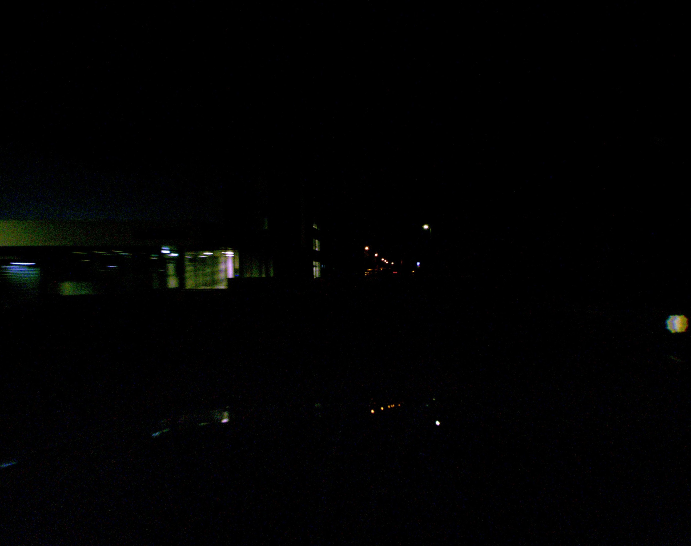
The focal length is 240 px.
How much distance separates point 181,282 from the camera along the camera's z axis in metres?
20.1

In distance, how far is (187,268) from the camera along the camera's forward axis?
781 inches

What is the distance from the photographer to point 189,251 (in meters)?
19.3

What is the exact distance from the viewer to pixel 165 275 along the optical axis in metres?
18.7

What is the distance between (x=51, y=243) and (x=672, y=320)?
97.7ft

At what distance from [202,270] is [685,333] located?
24405mm

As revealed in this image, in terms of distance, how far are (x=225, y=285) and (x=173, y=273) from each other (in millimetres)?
5104

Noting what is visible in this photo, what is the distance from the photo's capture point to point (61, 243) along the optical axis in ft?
50.3

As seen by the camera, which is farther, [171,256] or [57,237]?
[171,256]

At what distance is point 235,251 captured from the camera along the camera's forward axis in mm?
19565

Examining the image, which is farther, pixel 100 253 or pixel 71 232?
pixel 100 253

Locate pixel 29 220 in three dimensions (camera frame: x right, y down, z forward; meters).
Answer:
(-21.33, -3.69, 16.31)

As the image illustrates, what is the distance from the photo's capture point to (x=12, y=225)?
15020 millimetres

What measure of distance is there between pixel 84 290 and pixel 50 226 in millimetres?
4461

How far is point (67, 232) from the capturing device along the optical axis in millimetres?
15359

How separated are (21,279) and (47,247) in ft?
7.71

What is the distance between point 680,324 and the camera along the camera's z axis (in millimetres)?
6930

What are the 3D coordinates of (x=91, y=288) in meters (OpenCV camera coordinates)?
(-17.86, 0.86, 16.93)

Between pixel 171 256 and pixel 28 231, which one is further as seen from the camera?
pixel 171 256

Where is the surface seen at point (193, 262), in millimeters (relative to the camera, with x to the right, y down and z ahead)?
(-12457, -1071, 19754)

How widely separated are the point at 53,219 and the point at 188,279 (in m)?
8.11
